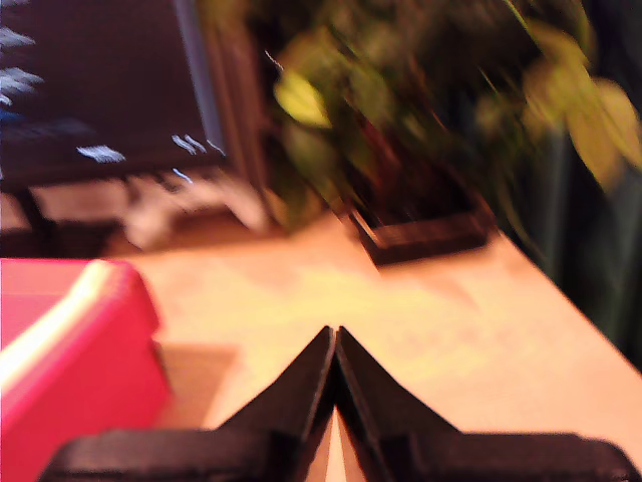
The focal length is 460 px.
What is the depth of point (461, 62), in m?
0.379
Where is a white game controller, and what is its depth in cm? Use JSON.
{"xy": [147, 221], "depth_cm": 53.6}
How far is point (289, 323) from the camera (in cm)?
39.3
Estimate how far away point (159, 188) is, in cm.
56.3
